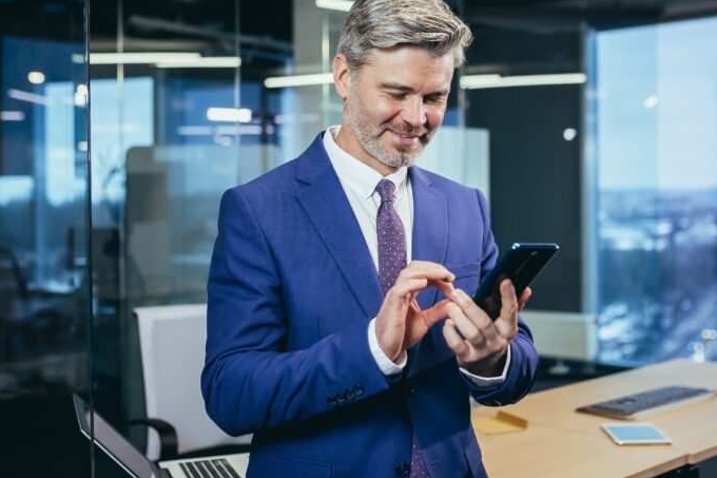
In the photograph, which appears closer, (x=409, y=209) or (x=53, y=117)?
(x=409, y=209)

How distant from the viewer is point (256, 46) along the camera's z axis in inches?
213

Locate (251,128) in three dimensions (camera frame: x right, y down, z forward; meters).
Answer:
(-0.64, -0.67, 5.35)

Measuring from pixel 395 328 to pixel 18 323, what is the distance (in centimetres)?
452

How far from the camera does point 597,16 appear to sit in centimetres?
760

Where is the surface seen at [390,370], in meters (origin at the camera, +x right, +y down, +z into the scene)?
(0.05, 0.20, 1.33)

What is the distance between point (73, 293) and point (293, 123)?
169 cm

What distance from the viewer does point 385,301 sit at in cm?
130

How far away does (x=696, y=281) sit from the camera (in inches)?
304

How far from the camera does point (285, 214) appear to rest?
1468 mm

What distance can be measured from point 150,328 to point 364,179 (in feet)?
5.84

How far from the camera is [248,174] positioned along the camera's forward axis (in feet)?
17.5

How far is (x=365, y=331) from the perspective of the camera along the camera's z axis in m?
1.33

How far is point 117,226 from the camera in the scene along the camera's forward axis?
518 centimetres

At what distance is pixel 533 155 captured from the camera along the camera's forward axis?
7281 mm

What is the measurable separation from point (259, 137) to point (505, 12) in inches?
121

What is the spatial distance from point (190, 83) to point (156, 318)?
2424mm

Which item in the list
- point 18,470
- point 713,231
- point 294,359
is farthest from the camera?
point 713,231

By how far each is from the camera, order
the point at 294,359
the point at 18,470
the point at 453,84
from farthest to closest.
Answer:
the point at 453,84 > the point at 18,470 > the point at 294,359

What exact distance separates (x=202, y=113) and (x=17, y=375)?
6.14 ft

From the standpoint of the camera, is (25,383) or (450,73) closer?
(450,73)

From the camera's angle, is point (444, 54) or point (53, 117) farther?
point (53, 117)

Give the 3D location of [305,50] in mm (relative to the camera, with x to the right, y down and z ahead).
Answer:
(-325, -1154, 5417)
